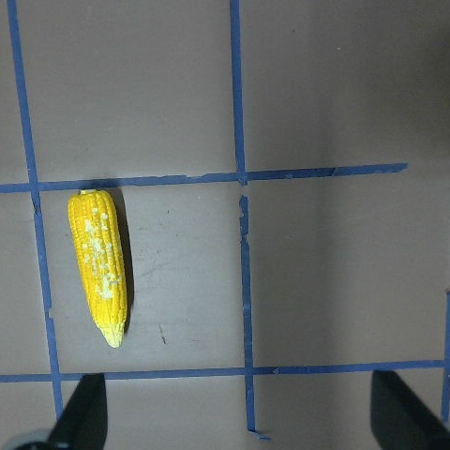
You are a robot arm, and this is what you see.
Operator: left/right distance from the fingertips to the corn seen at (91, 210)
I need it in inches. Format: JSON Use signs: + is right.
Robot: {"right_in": -5.1}
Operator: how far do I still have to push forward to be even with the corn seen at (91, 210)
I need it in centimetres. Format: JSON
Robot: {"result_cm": 29.9}
